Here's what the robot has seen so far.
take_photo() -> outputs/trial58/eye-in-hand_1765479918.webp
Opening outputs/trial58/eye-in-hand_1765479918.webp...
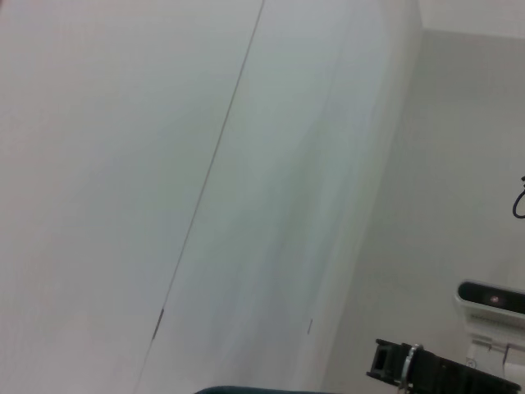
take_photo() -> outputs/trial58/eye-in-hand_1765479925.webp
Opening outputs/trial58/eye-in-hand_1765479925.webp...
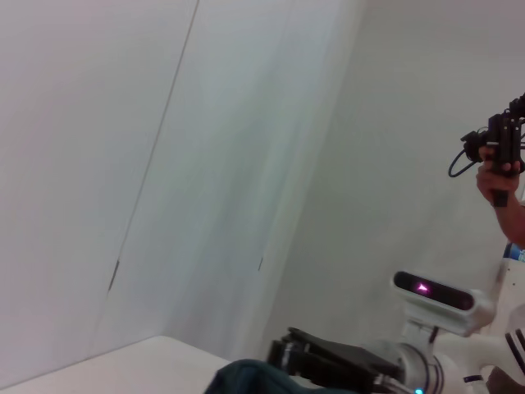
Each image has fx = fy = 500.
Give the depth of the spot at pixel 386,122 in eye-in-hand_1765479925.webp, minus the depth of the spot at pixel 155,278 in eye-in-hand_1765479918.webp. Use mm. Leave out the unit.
1094

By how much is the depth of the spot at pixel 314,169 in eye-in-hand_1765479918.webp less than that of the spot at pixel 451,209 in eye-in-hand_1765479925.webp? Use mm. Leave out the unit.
608

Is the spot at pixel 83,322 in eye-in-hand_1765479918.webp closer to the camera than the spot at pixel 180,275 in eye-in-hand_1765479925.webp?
yes

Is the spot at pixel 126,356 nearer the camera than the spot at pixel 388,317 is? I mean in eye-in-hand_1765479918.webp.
yes

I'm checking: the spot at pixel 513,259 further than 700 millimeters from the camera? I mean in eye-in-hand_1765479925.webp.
yes

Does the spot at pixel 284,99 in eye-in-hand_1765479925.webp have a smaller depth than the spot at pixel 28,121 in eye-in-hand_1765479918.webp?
no

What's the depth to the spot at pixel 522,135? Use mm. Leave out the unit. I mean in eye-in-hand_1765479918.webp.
1694

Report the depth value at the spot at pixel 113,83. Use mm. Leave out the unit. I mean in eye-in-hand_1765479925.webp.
583

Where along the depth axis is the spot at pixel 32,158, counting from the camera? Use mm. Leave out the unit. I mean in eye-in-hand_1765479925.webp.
504

